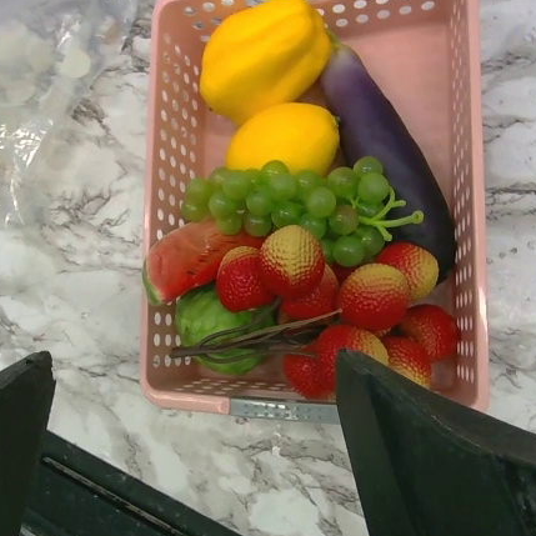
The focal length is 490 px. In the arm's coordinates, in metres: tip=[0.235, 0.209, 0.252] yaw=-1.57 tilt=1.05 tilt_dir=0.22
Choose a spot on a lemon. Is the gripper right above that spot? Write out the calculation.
Lemon: pixel (292, 133)
Spot straight below the gripper: (302, 362)
Offset right in the image ≈ -0.003 m
Offset up in the image ≈ 0.152 m
Image right, in the arm's axes = (cos(yaw), sin(yaw)) = (cos(-1.57), sin(-1.57)) = (0.001, -1.000)
Image up, in the arm's axes = (-sin(yaw), cos(yaw)) = (1.000, 0.001)
Move = offset right · image right + offset up · image up = -0.003 · (0.001, -1.000) + 0.152 · (1.000, 0.001) = (0.152, 0.003) m
New position = tip + move = (0.235, 0.209) + (0.152, 0.003) = (0.387, 0.212) m
Length of the move = √(0.152² + 0.003²) = 0.152 m
Lined up (within 0.02 m)? 0.152 ≥ 0.02, so no
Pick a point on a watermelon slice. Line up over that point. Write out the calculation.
Watermelon slice: pixel (184, 260)
Spot straight below the gripper: (302, 362)
Offset right in the image ≈ -0.071 m
Offset up in the image ≈ 0.066 m
Image right, in the arm's axes = (cos(yaw), sin(yaw)) = (cos(-1.57), sin(-1.57)) = (0.001, -1.000)
Image up, in the arm's axes = (-sin(yaw), cos(yaw)) = (1.000, 0.001)
Move = offset right · image right + offset up · image up = -0.071 · (0.001, -1.000) + 0.066 · (1.000, 0.001) = (0.066, 0.071) m
New position = tip + move = (0.235, 0.209) + (0.066, 0.071) = (0.301, 0.280) m
Length of the move = √(0.066² + 0.071²) = 0.097 m
Already lined up (within 0.02 m)? 0.097 ≥ 0.02, so no
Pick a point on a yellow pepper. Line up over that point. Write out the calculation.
Yellow pepper: pixel (268, 51)
Spot straight below the gripper: (302, 362)
Offset right in the image ≈ -0.014 m
Offset up in the image ≈ 0.205 m
Image right, in the arm's axes = (cos(yaw), sin(yaw)) = (cos(-1.57), sin(-1.57)) = (0.001, -1.000)
Image up, in the arm's axes = (-sin(yaw), cos(yaw)) = (1.000, 0.001)
Move = offset right · image right + offset up · image up = -0.014 · (0.001, -1.000) + 0.205 · (1.000, 0.001) = (0.205, 0.014) m
New position = tip + move = (0.235, 0.209) + (0.205, 0.014) = (0.440, 0.223) m
Length of the move = √(0.205² + 0.014²) = 0.205 m
Already lined up (within 0.02 m)? 0.205 ≥ 0.02, so no
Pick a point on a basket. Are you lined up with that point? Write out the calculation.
Basket: pixel (417, 44)
Spot straight below the gripper: (302, 362)
Offset right in the image ≈ 0.082 m
Offset up in the image ≈ 0.232 m
Image right, in the arm's axes = (cos(yaw), sin(yaw)) = (cos(-1.57), sin(-1.57)) = (0.001, -1.000)
Image up, in the arm's axes = (-sin(yaw), cos(yaw)) = (1.000, 0.001)
Move = offset right · image right + offset up · image up = 0.082 · (0.001, -1.000) + 0.232 · (1.000, 0.001) = (0.232, -0.082) m
New position = tip + move = (0.235, 0.209) + (0.232, -0.082) = (0.467, 0.127) m
Length of the move = √(0.232² + (-0.082)²) = 0.246 m
Lined up (within 0.02 m)? 0.246 ≥ 0.02, so no
